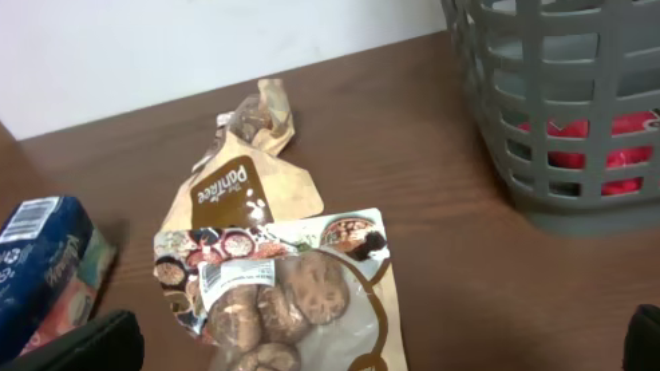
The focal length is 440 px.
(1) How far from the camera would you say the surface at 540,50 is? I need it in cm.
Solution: 18.2cm
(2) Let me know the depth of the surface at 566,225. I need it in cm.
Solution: 28.2cm
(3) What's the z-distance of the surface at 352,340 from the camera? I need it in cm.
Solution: 26.0cm
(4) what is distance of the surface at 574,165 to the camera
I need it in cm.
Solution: 23.7cm
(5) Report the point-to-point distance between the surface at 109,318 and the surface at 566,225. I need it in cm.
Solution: 28.0cm
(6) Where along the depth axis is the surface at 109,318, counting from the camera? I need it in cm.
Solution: 8.8cm
